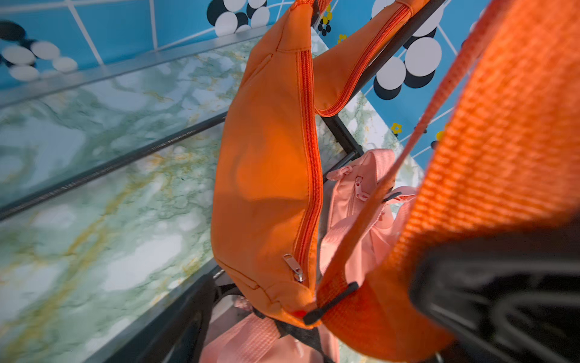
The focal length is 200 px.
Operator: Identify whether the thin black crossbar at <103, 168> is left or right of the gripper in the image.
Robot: left
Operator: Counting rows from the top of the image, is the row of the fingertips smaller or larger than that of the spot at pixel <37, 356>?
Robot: smaller
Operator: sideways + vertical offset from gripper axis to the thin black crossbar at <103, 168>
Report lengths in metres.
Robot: left by 0.258 meters / down by 0.030 meters
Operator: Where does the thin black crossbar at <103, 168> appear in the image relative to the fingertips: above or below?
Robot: above
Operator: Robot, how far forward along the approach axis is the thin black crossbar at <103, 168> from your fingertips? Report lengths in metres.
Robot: 0.176 meters
